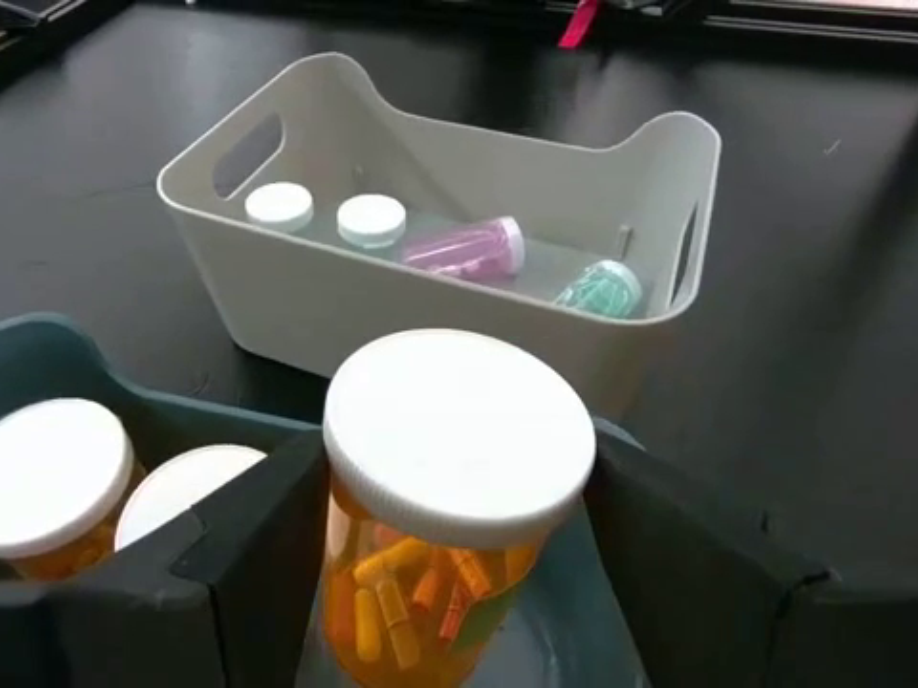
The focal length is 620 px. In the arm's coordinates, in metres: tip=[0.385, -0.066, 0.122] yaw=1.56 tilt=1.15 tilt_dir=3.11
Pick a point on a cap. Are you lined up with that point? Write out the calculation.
Cap: pixel (459, 436)
Spot straight below the gripper: (460, 457)
Error right in the picture ≈ -0.002 m
Error up in the picture ≈ -0.006 m, ignoring height (the point only appears above the landing spot because of the viewpoint)
Picture right, in the arm's axes = (cos(yaw), sin(yaw)) = (cos(1.56), sin(1.56)) = (0.011, 1.000)
Picture up, in the arm's axes = (-sin(yaw), cos(yaw)) = (-1.000, 0.011)
Move = error right × picture right + error up × picture up = -0.002 × (0.011, 1.000) + (-0.006) × (-1.000, 0.011) = (0.006, -0.002) m
New position = tip + move = (0.385, -0.066) + (0.006, -0.002) = (0.391, -0.068) m
Distance to move = √(0.006² + (-0.002)²) = 0.006 m
Lined up (within 0.02 m)? 0.006 < 0.02, so yes
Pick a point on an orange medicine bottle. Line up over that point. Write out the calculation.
Orange medicine bottle: pixel (437, 557)
Spot straight below the gripper: (460, 457)
Error right in the picture ≈ -0.006 m
Error up in the picture ≈ -0.022 m
Picture right, in the arm's axes = (cos(yaw), sin(yaw)) = (cos(1.56), sin(1.56)) = (0.011, 1.000)
Picture up, in the arm's axes = (-sin(yaw), cos(yaw)) = (-1.000, 0.011)
Move = error right × picture right + error up × picture up = -0.006 × (0.011, 1.000) + (-0.022) × (-1.000, 0.011) = (0.022, -0.006) m
New position = tip + move = (0.385, -0.066) + (0.022, -0.006) = (0.407, -0.072) m
Distance to move = √(0.022² + (-0.006)²) = 0.023 m
Already lined up (within 0.02 m)? 0.023 ≥ 0.02, so no
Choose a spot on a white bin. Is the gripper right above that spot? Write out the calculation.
White bin: pixel (360, 293)
Spot straight below the gripper: (460, 457)
Error right in the picture ≈ -0.024 m
Error up in the picture ≈ 0.099 m
Picture right, in the arm's axes = (cos(yaw), sin(yaw)) = (cos(1.56), sin(1.56)) = (0.011, 1.000)
Picture up, in the arm's axes = (-sin(yaw), cos(yaw)) = (-1.000, 0.011)
Move = error right × picture right + error up × picture up = -0.024 × (0.011, 1.000) + 0.099 × (-1.000, 0.011) = (-0.099, -0.023) m
New position = tip + move = (0.385, -0.066) + (-0.099, -0.023) = (0.286, -0.089) m
Distance to move = √((-0.099)² + (-0.023)²) = 0.102 m
Lined up (within 0.02 m)? 0.102 ≥ 0.02, so no
